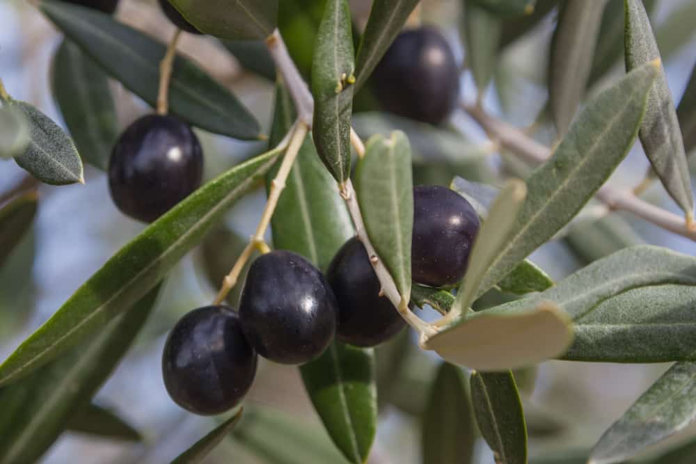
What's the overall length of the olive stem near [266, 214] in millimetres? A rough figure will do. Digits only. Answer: 36
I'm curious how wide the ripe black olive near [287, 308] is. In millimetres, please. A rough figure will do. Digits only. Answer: 16
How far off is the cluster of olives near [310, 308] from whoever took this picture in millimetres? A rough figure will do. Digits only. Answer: 208
